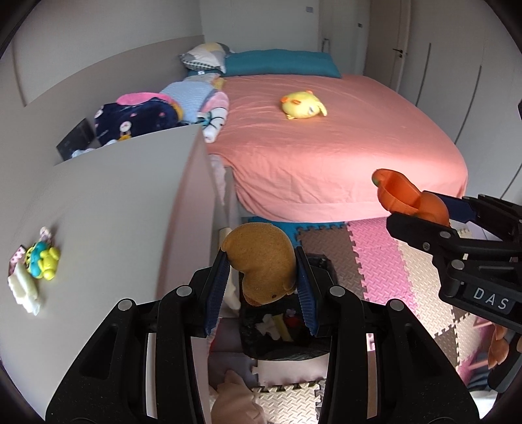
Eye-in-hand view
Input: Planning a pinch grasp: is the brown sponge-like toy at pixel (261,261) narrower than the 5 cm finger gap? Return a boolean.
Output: true
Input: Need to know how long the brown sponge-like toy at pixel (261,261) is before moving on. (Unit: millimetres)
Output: 45 mm
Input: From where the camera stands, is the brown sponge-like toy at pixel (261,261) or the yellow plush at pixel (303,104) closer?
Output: the brown sponge-like toy
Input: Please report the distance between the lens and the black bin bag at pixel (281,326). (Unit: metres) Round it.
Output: 0.72 m
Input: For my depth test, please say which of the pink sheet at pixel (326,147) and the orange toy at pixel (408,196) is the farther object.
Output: the pink sheet
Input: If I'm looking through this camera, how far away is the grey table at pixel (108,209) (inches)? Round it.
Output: 8 in
